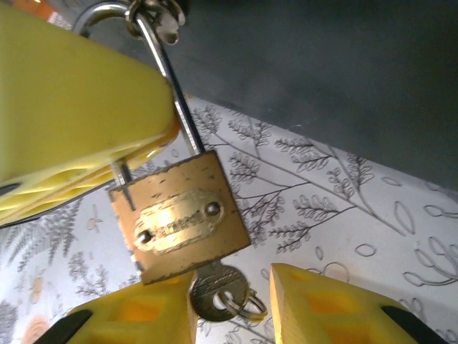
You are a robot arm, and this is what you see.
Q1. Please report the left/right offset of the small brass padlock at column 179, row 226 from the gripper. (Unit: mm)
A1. 14 millimetres left

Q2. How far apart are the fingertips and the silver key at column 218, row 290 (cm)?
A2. approx. 2.0 centimetres

